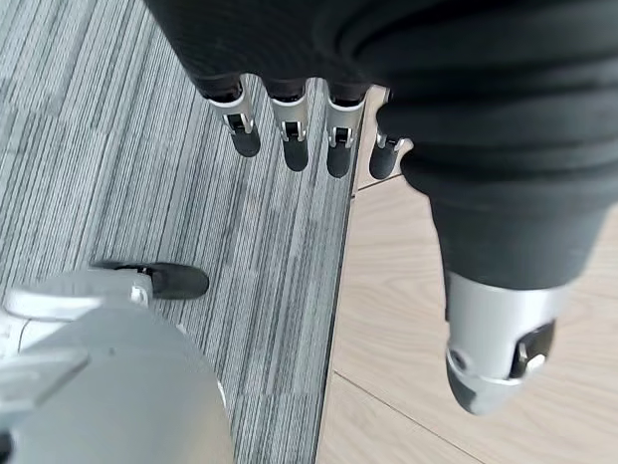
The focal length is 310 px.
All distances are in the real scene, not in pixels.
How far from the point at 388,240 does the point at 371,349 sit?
0.22 meters

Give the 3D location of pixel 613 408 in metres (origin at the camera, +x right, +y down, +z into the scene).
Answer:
(0.288, 0.167, 0.277)

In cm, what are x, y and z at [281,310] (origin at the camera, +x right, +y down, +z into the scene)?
(-6.2, 17.4, 68.8)

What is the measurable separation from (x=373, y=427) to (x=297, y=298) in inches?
11.63

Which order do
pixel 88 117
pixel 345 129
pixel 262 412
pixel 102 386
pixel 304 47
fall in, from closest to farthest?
pixel 304 47 < pixel 102 386 < pixel 345 129 < pixel 88 117 < pixel 262 412

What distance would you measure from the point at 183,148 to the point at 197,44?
0.60 metres

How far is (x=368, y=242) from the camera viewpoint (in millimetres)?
683

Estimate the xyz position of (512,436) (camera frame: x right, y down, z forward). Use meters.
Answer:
(0.235, 0.237, 0.345)

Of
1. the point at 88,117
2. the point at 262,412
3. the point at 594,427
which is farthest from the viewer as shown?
the point at 262,412

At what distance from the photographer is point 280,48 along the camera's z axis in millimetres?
71

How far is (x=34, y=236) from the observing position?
513mm

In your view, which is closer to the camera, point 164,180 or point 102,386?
point 102,386

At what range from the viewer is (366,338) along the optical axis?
62.2 centimetres

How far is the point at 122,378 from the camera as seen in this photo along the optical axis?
0.14m

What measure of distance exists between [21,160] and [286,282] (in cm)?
50.1

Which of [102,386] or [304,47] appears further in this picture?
[102,386]

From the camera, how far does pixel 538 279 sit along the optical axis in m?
0.06

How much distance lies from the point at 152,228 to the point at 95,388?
504 mm

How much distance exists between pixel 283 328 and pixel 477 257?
663 millimetres

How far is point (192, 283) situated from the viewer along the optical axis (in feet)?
1.95

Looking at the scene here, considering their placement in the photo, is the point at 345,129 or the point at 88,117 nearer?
the point at 345,129

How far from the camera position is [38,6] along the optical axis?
1.790 feet

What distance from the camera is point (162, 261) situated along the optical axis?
1.938 ft
